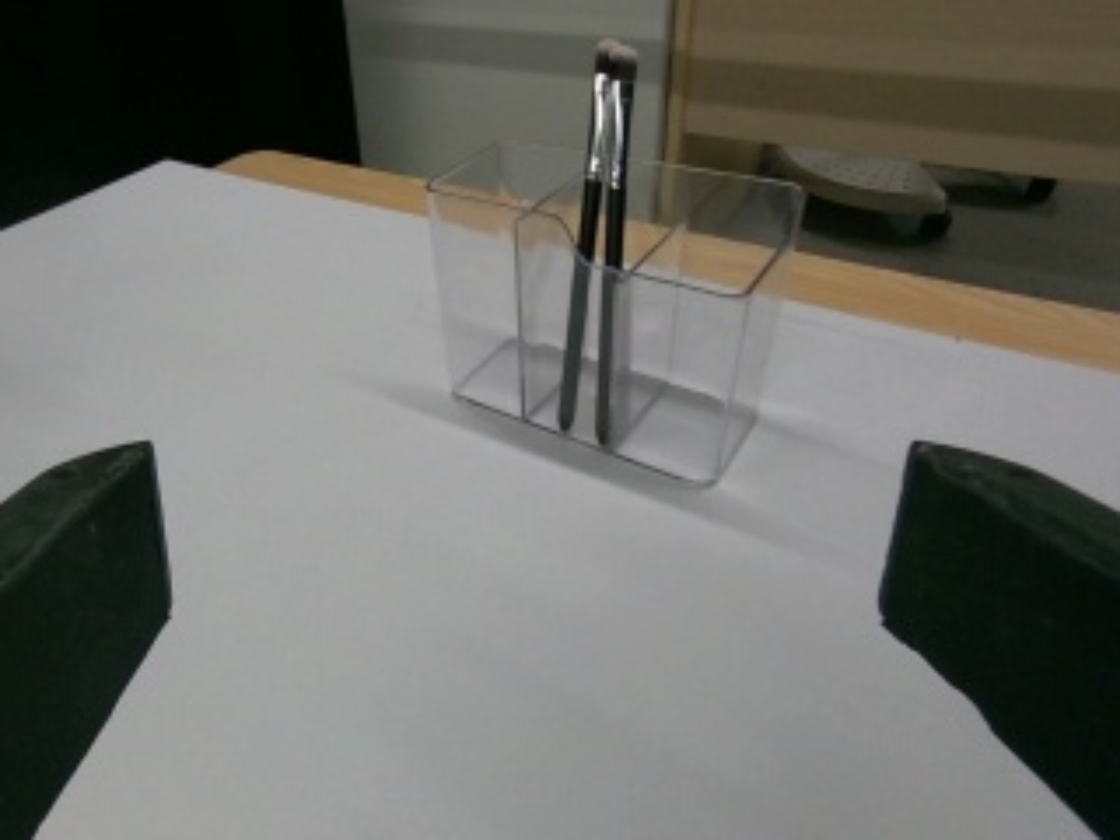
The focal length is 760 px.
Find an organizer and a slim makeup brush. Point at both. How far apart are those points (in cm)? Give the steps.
Organizer: at (708, 218), depth ≈ 29.1 cm
Slim makeup brush: at (607, 43), depth ≈ 29.4 cm
Difference in the image plane ≈ 7.9 cm
Depth difference = 29.4 − 29.1 = 0.3 cm
Total distance = √(difference in the image plane² + depth difference²) = √(7.9² + 0.3²) = 7.9 cm
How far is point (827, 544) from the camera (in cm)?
26.8
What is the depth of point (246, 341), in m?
0.41
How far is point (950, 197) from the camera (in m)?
1.81
